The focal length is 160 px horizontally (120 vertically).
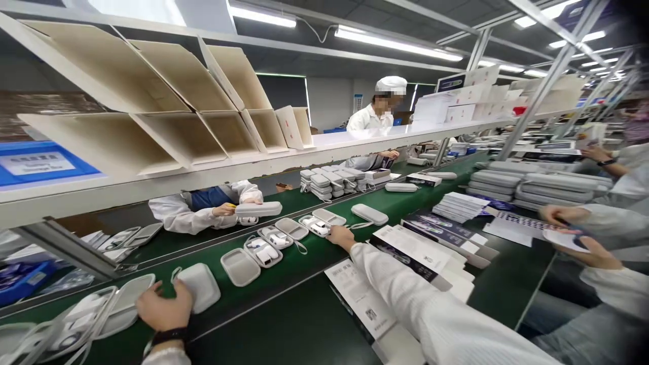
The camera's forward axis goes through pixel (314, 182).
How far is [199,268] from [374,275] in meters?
0.532

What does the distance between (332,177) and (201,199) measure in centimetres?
73.7

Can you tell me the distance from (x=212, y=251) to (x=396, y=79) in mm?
1608

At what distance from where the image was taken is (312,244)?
2.147ft

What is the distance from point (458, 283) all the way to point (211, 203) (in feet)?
3.464

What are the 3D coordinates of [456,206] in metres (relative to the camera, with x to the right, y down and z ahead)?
(0.614, 0.138, 0.684)

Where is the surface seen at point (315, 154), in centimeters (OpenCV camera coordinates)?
(0.0, -7.9, 33.7)

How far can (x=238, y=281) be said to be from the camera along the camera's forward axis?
1.590 feet

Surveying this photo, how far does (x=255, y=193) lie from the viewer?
0.774 m

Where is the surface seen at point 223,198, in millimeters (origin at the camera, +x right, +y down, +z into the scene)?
(-520, 117, 893)

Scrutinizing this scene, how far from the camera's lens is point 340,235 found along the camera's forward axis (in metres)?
0.563

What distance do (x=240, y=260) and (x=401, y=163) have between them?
5.985ft

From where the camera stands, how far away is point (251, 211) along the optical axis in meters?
0.602

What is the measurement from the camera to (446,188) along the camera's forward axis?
109.7 centimetres

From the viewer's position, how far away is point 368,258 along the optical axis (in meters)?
0.395

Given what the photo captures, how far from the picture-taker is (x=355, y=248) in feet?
1.476

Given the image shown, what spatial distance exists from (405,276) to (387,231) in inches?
8.70

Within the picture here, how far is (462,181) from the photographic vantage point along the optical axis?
41.49 inches
